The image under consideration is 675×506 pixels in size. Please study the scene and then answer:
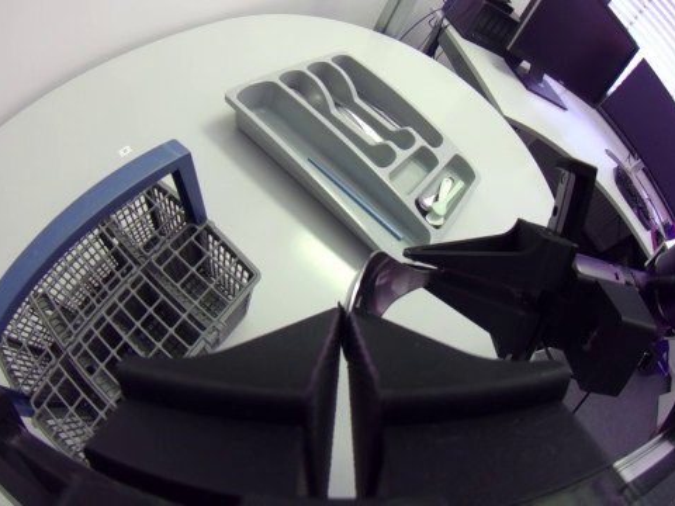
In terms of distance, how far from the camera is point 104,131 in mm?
361

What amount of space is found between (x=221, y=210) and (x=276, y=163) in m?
0.109

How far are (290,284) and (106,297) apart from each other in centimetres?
21.4

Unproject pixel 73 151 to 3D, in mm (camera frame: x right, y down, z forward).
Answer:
(-390, -140, 331)

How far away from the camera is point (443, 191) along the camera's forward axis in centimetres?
50.1

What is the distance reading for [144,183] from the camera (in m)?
0.142

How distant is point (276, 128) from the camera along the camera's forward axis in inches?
17.99

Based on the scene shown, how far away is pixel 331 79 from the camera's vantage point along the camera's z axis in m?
0.509

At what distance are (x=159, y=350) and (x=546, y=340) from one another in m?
0.250

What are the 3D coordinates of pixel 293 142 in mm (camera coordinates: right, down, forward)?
(-67, -165, 456)

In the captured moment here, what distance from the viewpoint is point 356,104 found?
1.684 ft

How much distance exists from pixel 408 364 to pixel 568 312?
0.150 metres

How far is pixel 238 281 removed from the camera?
247 millimetres

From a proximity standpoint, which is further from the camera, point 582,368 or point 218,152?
point 218,152

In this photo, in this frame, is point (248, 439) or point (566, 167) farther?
point (566, 167)

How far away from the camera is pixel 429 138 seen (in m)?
0.531

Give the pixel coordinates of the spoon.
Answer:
(383, 293)

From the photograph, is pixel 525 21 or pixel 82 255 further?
pixel 525 21
